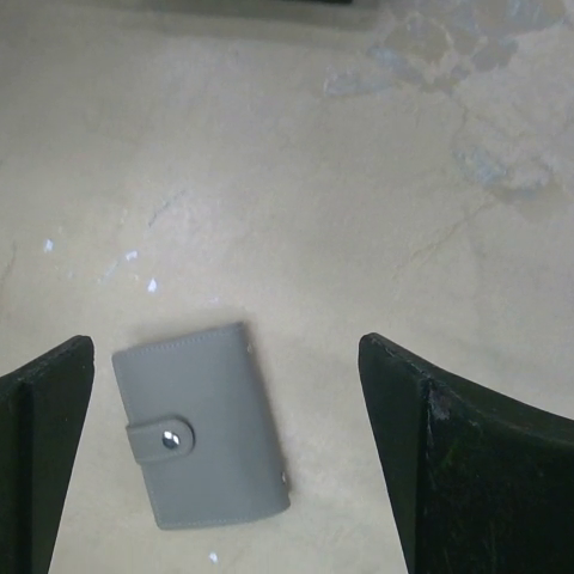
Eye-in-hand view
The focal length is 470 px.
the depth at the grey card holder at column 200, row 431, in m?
0.253
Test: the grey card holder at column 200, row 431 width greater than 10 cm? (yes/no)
No.
